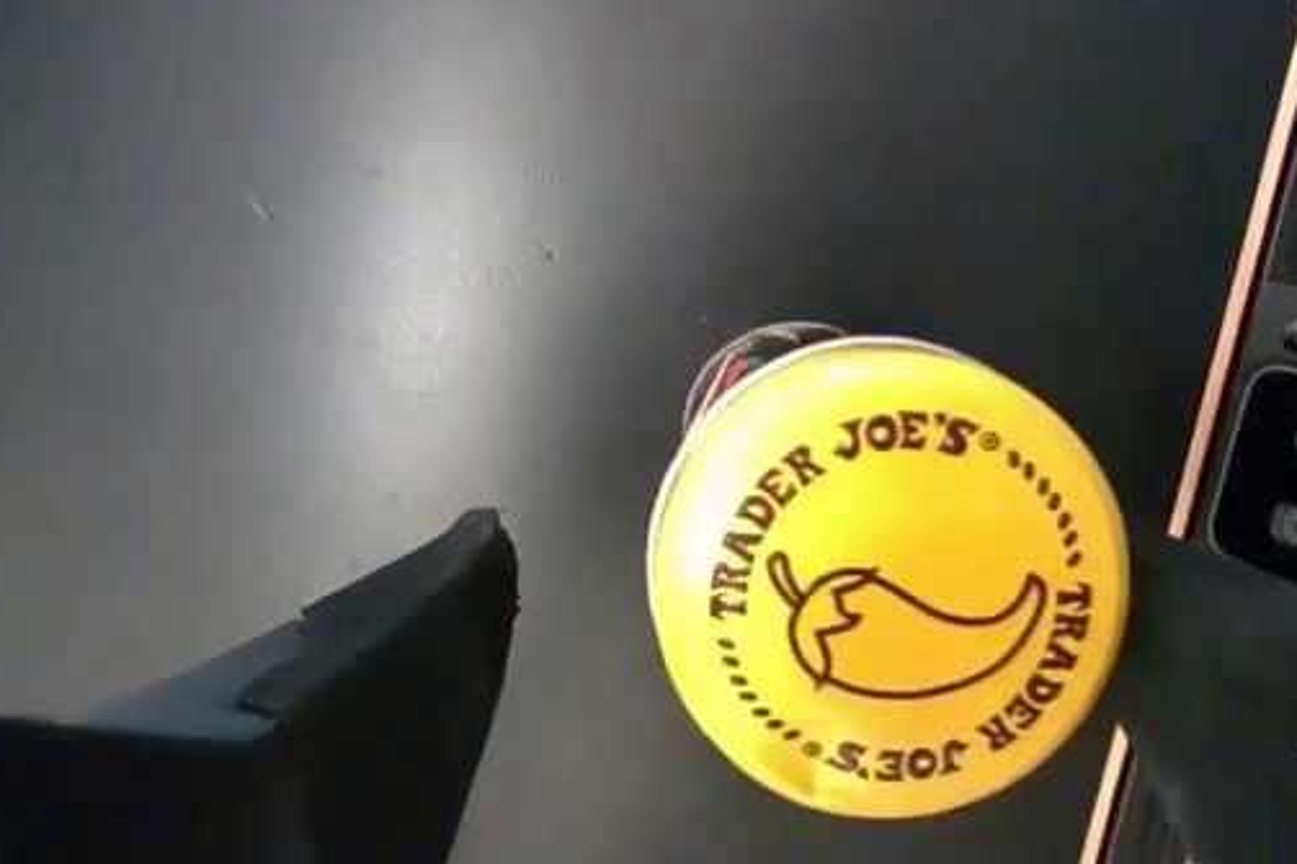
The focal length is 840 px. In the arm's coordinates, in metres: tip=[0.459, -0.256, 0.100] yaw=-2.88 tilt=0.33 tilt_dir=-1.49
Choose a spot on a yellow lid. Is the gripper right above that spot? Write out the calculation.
Yellow lid: pixel (1115, 620)
Spot straight below the gripper: (791, 553)
Gap right in the picture ≈ 0.028 m
Gap up in the picture ≈ -0.001 m
Picture right, in the arm's axes = (cos(yaw), sin(yaw)) = (cos(-2.88), sin(-2.88)) = (-0.966, -0.259)
Picture up, in the arm's axes = (-sin(yaw), cos(yaw)) = (0.259, -0.966)
Move = gap right · picture right + gap up · picture up = 0.028 · (-0.966, -0.259) + (-0.001) · (0.259, -0.966) = (-0.027, -0.006) m
New position = tip + move = (0.459, -0.256) + (-0.027, -0.006) = (0.432, -0.262) m
Distance to move = √((-0.027)² + (-0.006)²) = 0.028 m
Lined up (within 0.02 m)? 0.028 ≥ 0.02, so no
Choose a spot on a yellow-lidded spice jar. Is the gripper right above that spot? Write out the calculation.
Yellow-lidded spice jar: pixel (885, 591)
Spot straight below the gripper: (791, 553)
Gap right in the picture ≈ 0.004 m
Gap up in the picture ≈ 0.002 m
Picture right, in the arm's axes = (cos(yaw), sin(yaw)) = (cos(-2.88), sin(-2.88)) = (-0.966, -0.259)
Picture up, in the arm's axes = (-sin(yaw), cos(yaw)) = (0.259, -0.966)
Move = gap right · picture right + gap up · picture up = 0.004 · (-0.966, -0.259) + 0.002 · (0.259, -0.966) = (-0.003, -0.003) m
New position = tip + move = (0.459, -0.256) + (-0.003, -0.003) = (0.456, -0.259) m
Distance to move = √((-0.003)² + (-0.003)²) = 0.004 m
Lined up (within 0.02 m)? 0.004 < 0.02, so yes
